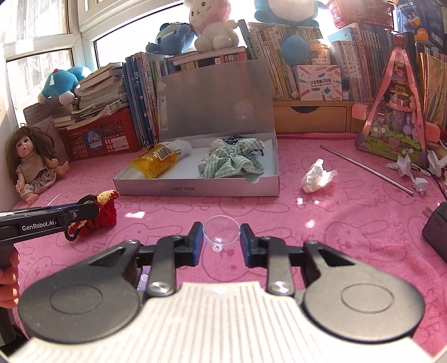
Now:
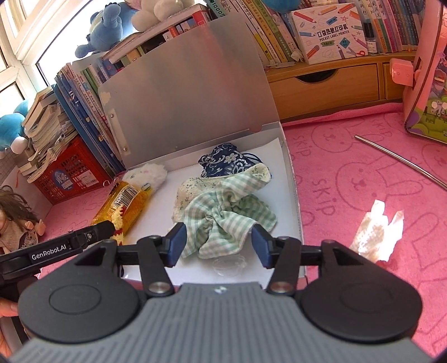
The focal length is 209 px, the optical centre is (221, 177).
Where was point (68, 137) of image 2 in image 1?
[121, 104]
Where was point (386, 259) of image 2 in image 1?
[323, 185]
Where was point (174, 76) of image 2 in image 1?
[215, 87]
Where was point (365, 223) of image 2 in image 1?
[311, 167]
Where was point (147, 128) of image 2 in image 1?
[186, 115]
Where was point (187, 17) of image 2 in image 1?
[234, 53]
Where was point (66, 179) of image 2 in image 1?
[97, 140]
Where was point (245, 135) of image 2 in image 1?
[251, 133]
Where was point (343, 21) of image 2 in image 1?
[328, 76]
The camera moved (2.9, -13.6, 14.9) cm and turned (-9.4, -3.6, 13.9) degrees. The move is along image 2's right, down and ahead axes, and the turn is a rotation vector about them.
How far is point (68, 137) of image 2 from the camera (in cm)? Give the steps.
Same point in image 1: (121, 104)
Lens distortion: too large to triangulate
Estimated depth ≈ 36.0 cm
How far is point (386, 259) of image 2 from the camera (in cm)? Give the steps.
Same point in image 1: (323, 185)
Lens distortion: too large to triangulate
Estimated depth ≈ 11.7 cm
